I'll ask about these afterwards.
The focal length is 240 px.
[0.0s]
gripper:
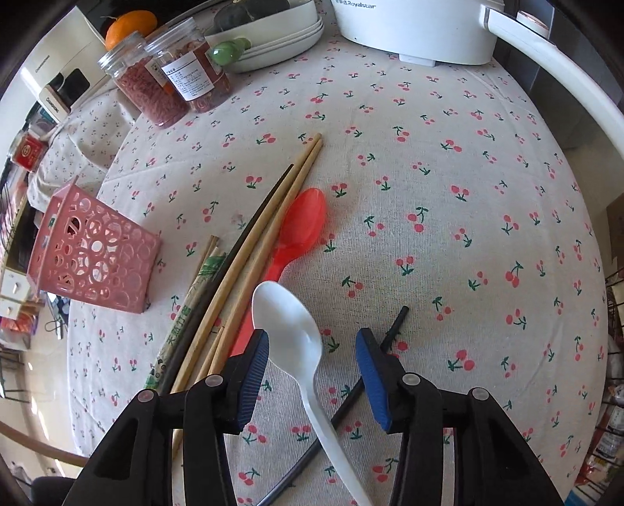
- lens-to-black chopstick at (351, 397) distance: 11.7 centimeters
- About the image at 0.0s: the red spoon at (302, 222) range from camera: 14.3 centimeters
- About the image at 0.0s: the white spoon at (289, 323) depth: 12.4 centimeters
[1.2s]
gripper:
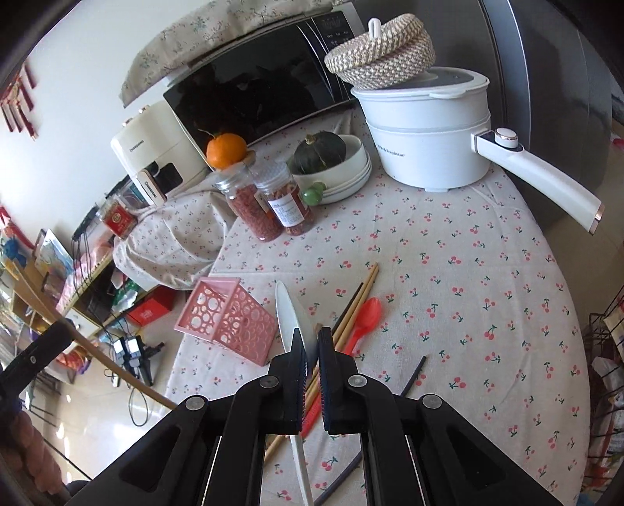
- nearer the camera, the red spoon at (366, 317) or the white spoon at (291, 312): the white spoon
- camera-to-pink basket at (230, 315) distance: 24.4 centimeters
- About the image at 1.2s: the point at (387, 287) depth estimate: 29.2 centimeters
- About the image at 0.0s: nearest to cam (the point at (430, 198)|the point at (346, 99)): the point at (430, 198)
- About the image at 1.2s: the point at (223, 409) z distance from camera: 6.6 centimeters
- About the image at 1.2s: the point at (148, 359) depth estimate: 80.0 centimeters
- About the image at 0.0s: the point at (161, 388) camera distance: 13.1 centimeters
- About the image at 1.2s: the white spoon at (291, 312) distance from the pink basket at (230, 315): 14.8 centimeters
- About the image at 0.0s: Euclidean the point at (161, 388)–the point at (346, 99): 27.9 centimeters
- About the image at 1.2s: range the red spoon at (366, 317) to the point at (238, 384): 19.0 centimeters
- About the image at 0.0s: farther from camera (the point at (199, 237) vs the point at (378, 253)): the point at (199, 237)
